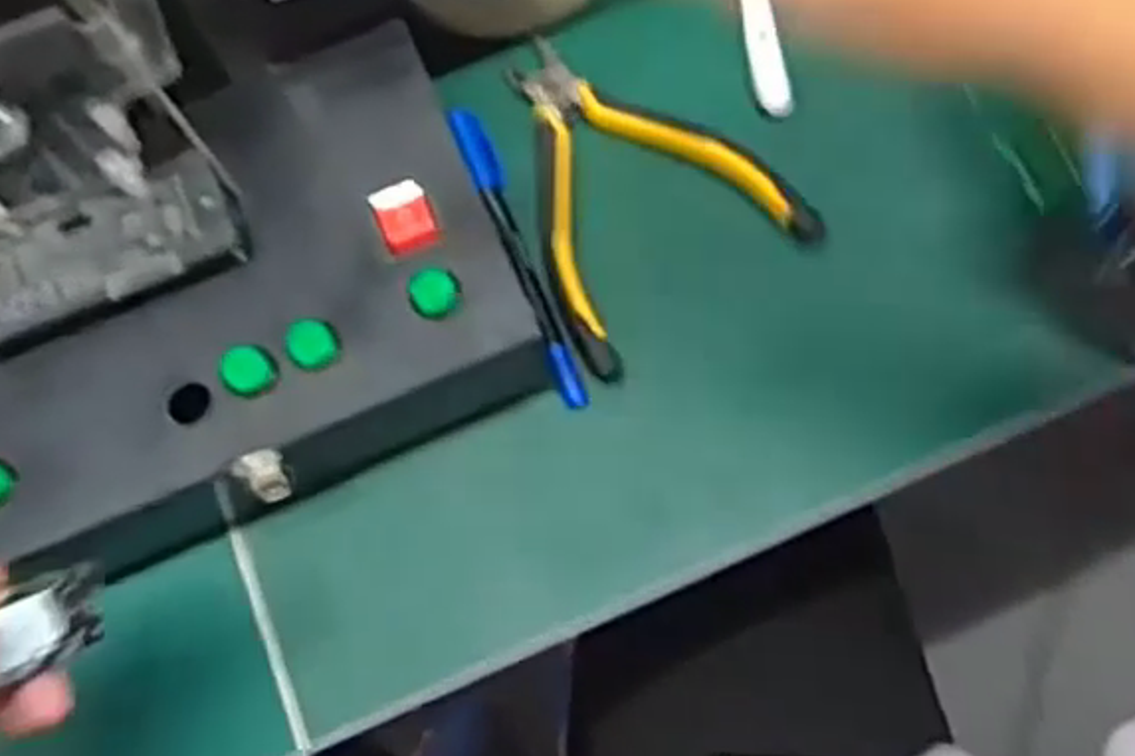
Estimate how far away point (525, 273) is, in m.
0.50
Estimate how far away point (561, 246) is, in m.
0.50
